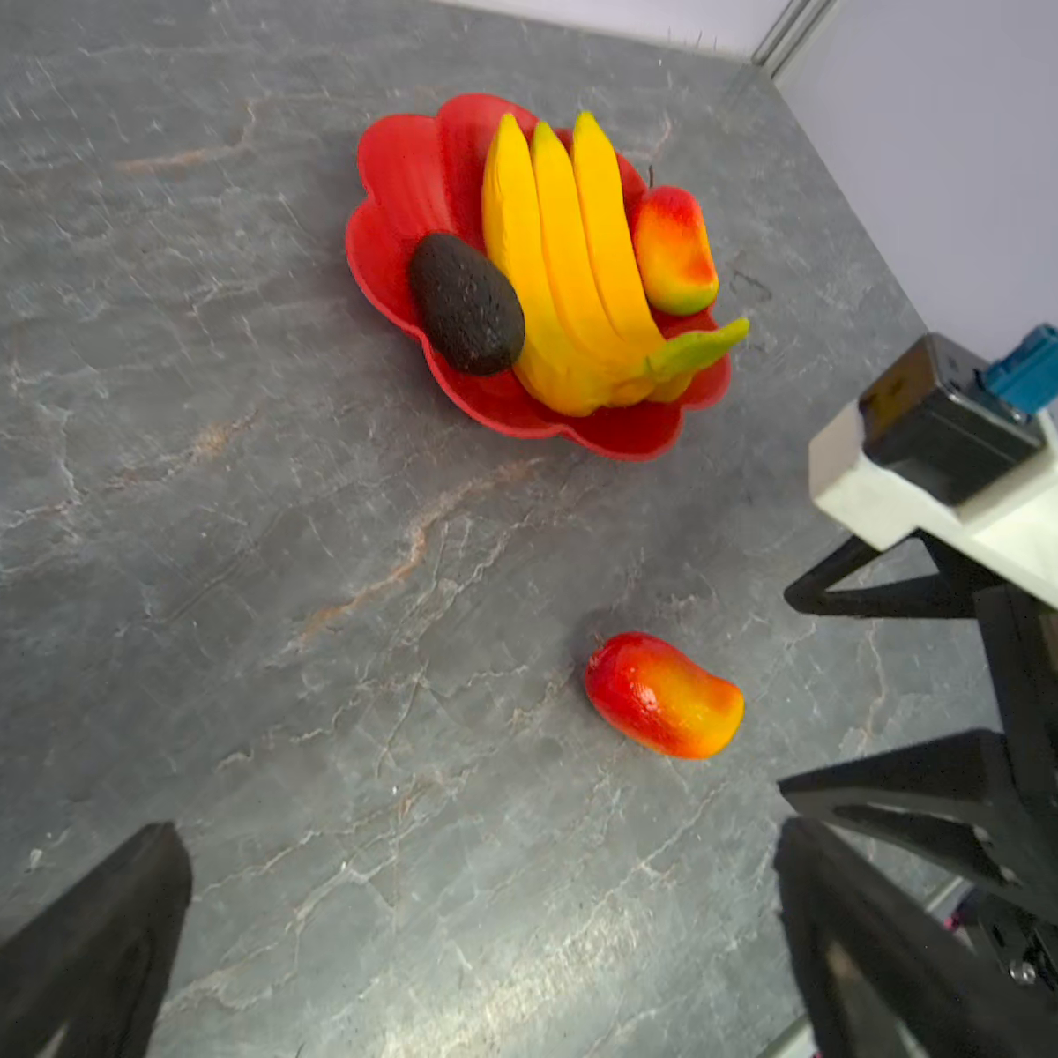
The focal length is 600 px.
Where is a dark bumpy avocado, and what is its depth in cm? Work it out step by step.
Position in the image: (465, 305)
Opposite edges: (431, 233), (498, 374)
Size in pixels = √((498 − 431)² + (374 − 233)²) = 156 px
Physical size ≈ 8.8 cm
Depth = focal length × physical size ÷ size in pixels = 600 × 8.8 ÷ 156 = 33.8 cm
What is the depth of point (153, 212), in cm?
33.3
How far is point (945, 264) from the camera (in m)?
0.601
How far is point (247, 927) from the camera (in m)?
0.231
